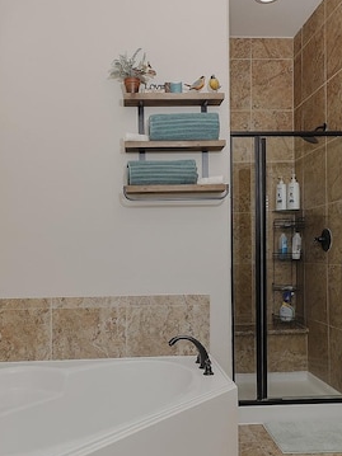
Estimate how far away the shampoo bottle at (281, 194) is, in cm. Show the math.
Opposite edges: (281, 177), (281, 210)
True size ≈ 22.2 cm
Size in pixels = 210 - 177 = 33 px
Focal length ≈ 470 px
Distance from the camera = focal length × true size / size in pixels = 470 × 22.2 / 33 = 316.2 cm
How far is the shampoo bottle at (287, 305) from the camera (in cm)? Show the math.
Opposite edges: (288, 289), (286, 322)
True size ≈ 22.9 cm
Size in pixels = √((288 - 286)² + (322 - 289)²) = 33 px
Distance from the camera = focal length × true size / size in pixels = 470 × 22.9 / 33 = 326.2 cm
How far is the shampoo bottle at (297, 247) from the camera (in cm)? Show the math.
Opposite edges: (296, 231), (296, 260)
True size ≈ 19.7 cm
Size in pixels = 260 - 231 = 29 px
Distance from the camera = focal length × true size / size in pixels = 470 × 19.7 / 29 = 319.3 cm
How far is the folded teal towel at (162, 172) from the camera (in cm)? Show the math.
Opposite edges: (126, 173), (197, 171)
True size ≈ 39.8 cm
Size in pixels = √((197 - 126)² + (173 - 171)²) = 71 px
Distance from the camera = focal length × true size / size in pixels = 470 × 39.8 / 71 = 263.5 cm
